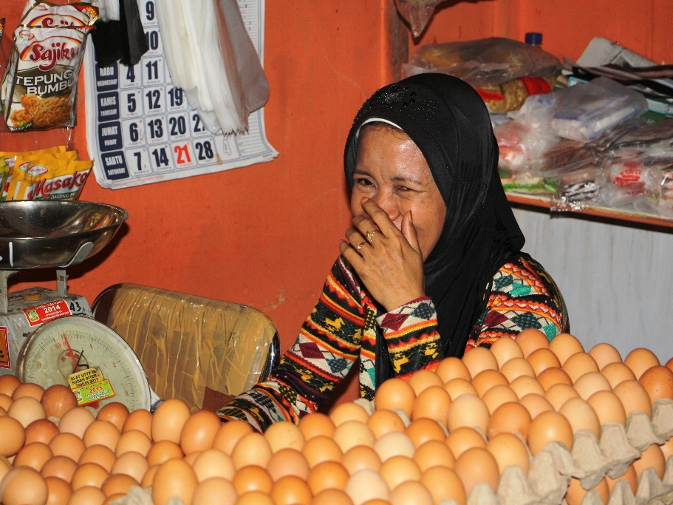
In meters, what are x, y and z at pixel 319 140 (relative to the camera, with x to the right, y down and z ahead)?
(-0.08, -0.52, 3.33)

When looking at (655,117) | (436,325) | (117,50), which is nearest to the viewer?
(436,325)

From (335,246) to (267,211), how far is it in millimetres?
433

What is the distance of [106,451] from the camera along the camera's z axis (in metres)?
1.26

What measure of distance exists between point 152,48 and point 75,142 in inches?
18.3

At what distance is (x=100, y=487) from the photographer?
116 centimetres

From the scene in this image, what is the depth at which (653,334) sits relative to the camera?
3307 mm

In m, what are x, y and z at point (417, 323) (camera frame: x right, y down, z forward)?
(0.19, 0.17, 1.68)

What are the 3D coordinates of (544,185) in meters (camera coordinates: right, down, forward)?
(0.90, -0.29, 3.07)

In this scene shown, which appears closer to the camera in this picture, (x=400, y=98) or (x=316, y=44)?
(x=400, y=98)

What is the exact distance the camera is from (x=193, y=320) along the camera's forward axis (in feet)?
7.11

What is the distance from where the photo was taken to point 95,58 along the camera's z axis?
101 inches

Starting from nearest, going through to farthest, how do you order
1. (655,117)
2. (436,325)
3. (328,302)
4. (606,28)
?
(436,325), (328,302), (655,117), (606,28)

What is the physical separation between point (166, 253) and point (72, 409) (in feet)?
5.13

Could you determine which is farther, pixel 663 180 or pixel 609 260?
pixel 609 260

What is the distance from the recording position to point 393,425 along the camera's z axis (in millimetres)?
1178

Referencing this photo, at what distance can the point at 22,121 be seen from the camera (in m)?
2.30

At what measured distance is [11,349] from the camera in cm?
183

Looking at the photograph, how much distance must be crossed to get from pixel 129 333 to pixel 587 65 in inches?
107

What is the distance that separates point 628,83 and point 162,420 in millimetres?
2858

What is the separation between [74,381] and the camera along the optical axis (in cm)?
177

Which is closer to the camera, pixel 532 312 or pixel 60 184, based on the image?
pixel 532 312

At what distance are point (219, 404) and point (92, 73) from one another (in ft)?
4.26
